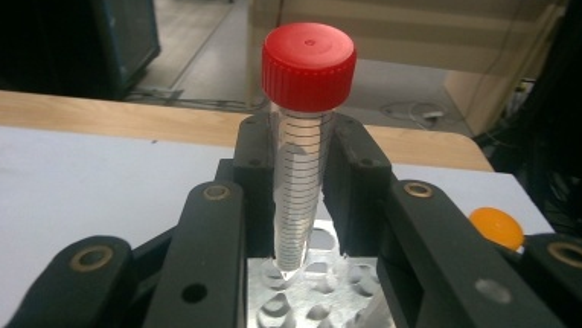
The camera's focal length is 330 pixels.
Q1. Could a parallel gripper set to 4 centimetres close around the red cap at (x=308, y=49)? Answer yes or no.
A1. Yes.

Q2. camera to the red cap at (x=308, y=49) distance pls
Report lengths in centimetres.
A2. 6.8 centimetres.

